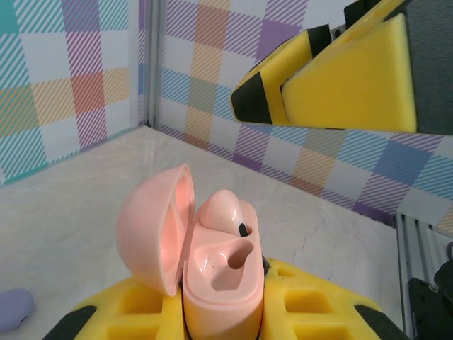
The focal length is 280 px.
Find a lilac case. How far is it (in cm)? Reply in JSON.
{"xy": [16, 301], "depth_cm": 33.8}
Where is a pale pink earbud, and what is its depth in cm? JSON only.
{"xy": [221, 212], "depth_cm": 8.2}
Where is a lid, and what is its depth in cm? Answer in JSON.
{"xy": [156, 214], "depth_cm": 6.3}
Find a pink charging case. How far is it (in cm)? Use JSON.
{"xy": [231, 273], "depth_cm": 7.7}
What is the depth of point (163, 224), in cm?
6.3
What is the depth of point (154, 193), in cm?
7.1
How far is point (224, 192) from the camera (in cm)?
8.8
